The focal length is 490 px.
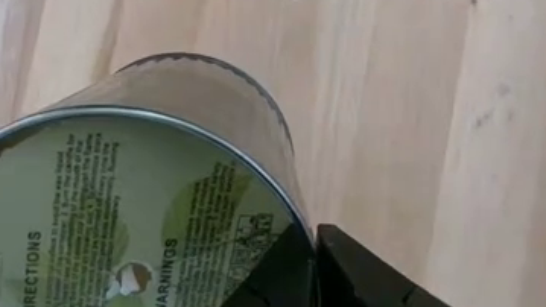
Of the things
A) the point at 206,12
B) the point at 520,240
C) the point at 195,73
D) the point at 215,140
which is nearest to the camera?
the point at 215,140

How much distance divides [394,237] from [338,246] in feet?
0.579

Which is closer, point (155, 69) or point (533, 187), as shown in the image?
point (155, 69)

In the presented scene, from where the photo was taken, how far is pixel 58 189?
92 millimetres

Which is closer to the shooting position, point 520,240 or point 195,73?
point 195,73

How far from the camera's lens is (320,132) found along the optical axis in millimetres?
263

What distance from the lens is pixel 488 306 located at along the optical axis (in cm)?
24.9

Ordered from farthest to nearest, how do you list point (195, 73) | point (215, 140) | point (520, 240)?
point (520, 240) > point (195, 73) > point (215, 140)

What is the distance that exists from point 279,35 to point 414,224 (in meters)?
0.123

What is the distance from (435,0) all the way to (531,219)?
0.124 meters

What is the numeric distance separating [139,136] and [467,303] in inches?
8.51

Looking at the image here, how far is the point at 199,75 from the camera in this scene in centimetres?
13.5

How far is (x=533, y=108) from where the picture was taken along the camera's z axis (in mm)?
255

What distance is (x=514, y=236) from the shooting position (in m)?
0.251

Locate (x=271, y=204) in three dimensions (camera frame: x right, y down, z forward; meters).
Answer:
(0.000, 0.010, 0.099)

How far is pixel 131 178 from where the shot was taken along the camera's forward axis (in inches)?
3.75

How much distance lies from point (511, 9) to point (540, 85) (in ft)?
0.139

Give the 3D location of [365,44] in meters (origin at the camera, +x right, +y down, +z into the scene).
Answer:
(0.049, -0.058, 0.265)

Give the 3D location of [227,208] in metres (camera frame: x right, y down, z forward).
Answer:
(-0.009, 0.011, 0.100)

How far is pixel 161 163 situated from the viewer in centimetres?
9.5

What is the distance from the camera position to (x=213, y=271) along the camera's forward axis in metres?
0.103

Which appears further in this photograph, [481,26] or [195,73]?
[481,26]
